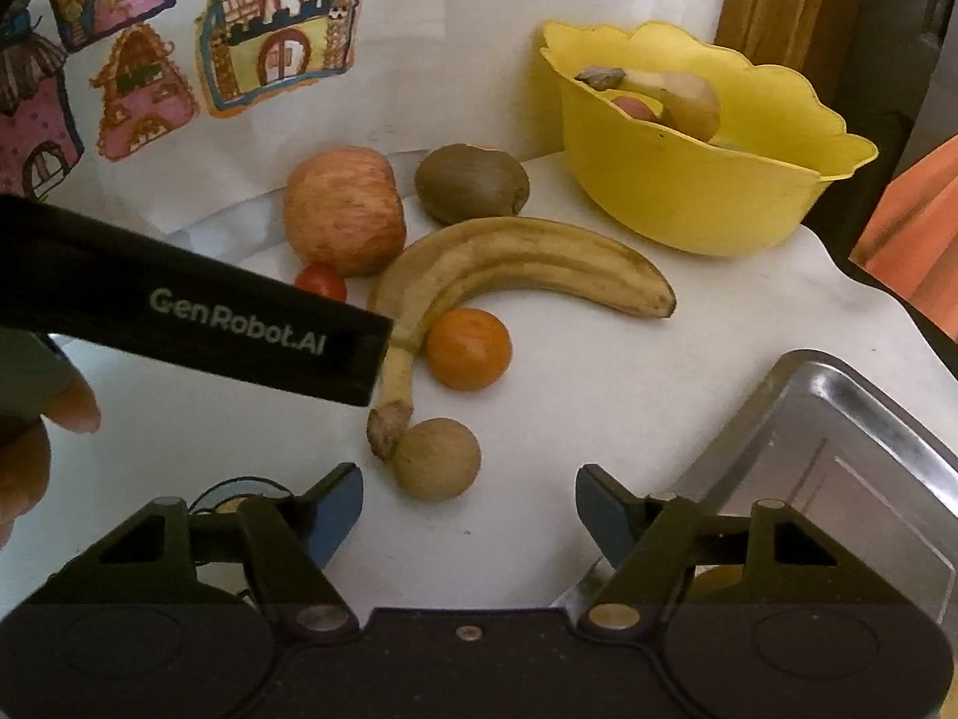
**Question:** Is the small round brown fruit located at (436, 459) more than 0.06 meters wide, edge to edge? Yes or no?
**Answer:** no

**Question:** what is distance of the metal tray located at (863, 475) to the camera
Measure in m.
**Answer:** 0.18 meters

**Question:** Order the yellow bowl located at (695, 189) and the small round brown fruit located at (436, 459) by distance to the camera: which is closest?
**Answer:** the small round brown fruit

**Question:** Estimate how far from the lens the banana located at (517, 263) is. Measure in m.
**Answer:** 0.23 meters

